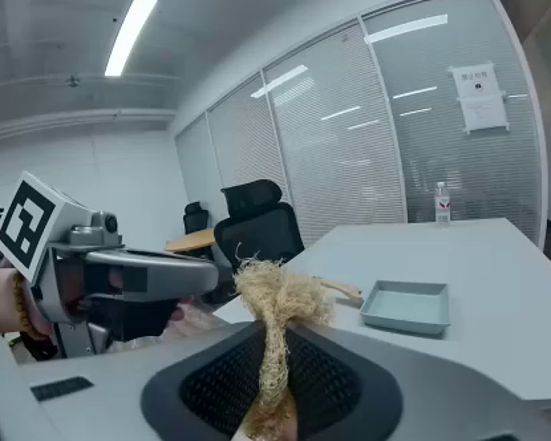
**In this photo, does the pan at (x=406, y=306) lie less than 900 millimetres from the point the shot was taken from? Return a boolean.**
true

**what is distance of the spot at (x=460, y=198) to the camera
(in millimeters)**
1053 millimetres

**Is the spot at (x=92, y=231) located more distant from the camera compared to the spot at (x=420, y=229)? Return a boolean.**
false

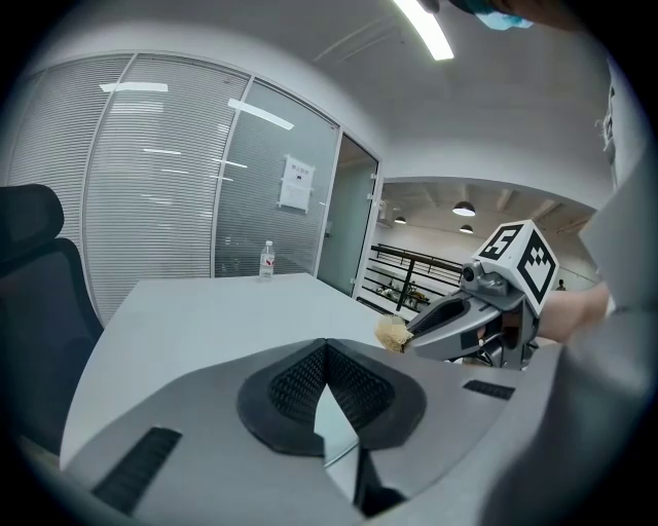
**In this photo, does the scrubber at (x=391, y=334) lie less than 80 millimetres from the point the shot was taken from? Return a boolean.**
false

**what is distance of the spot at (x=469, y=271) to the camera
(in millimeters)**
146 millimetres

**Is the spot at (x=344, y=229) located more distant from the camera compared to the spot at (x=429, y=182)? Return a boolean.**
true

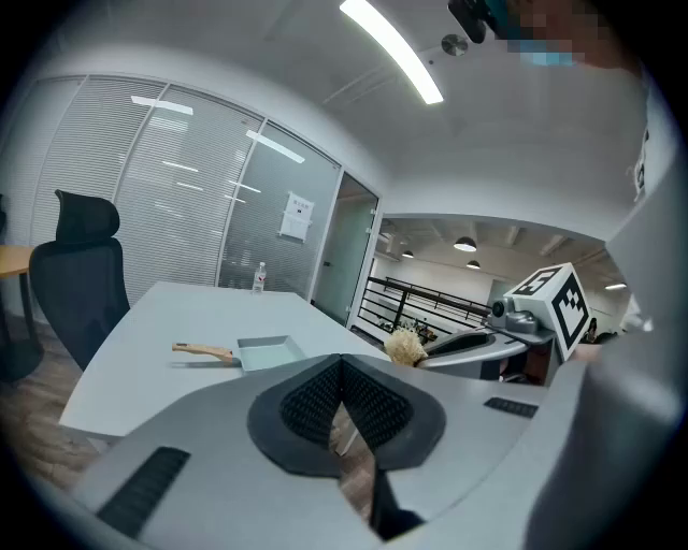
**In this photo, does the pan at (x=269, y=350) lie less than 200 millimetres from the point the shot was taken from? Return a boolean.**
false

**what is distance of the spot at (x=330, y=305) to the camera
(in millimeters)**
2725 millimetres

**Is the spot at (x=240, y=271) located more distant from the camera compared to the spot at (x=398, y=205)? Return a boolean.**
false

